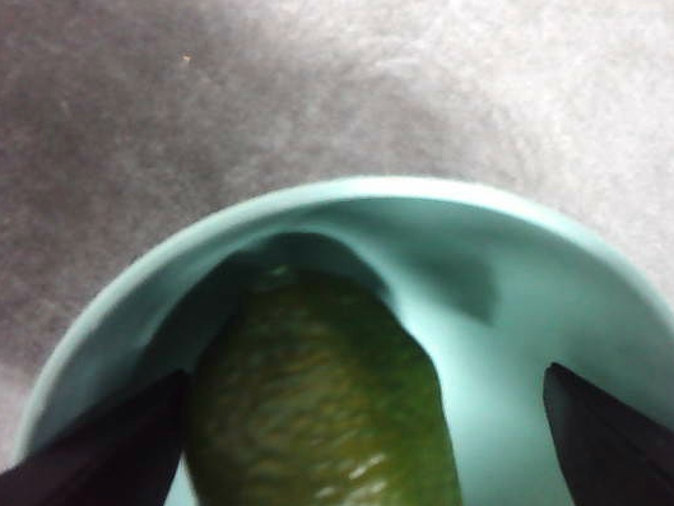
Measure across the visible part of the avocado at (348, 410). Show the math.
Real size ≈ 4.5 cm
Edge pixels: (187, 410), (441, 410)
Apparent size = 441 - 187 = 254 px
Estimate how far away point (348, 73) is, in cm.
14.2
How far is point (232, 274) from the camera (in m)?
0.126
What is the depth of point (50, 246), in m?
0.139
